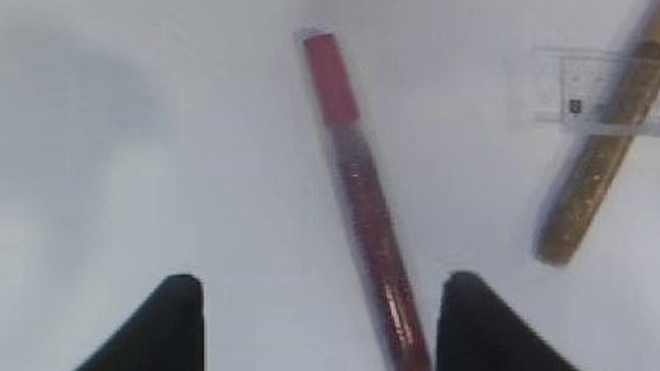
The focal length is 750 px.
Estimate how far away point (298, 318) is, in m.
0.270
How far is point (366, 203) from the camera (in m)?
0.267
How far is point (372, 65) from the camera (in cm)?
28.0
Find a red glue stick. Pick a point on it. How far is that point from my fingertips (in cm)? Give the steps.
Where the fingertips would meet: pixel (322, 326), depth ≈ 12.0 cm
Red glue stick: pixel (366, 206), depth ≈ 26.7 cm
Ahead = object depth − fingertip depth = 26.7 − 12.0 = 14.7 cm
Right of the fingertips ≈ 1.8 cm
Down from the fingertips ≈ -0.4 cm
Straight-line distance = √(ahead² + right² + down²) = √(14.7² + 1.8² + (-0.4)²) = 14.8 cm
